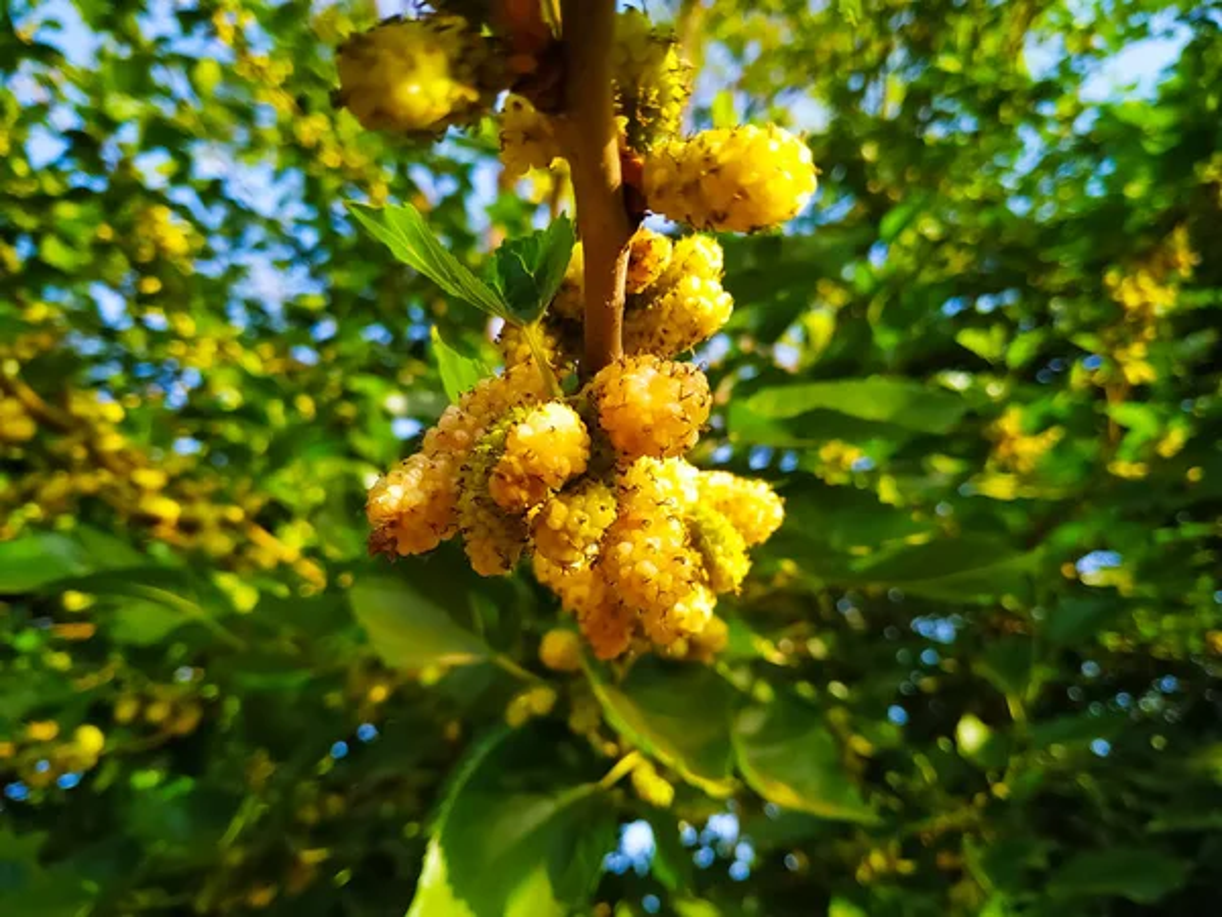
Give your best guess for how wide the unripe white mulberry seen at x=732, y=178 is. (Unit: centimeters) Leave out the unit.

1

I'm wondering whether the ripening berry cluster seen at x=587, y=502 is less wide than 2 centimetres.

no

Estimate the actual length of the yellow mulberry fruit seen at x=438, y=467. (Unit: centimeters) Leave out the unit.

3

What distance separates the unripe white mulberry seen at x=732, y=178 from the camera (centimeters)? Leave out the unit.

17

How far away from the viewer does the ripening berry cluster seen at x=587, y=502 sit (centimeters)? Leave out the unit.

18

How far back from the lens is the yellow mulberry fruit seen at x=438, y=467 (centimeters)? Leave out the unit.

19

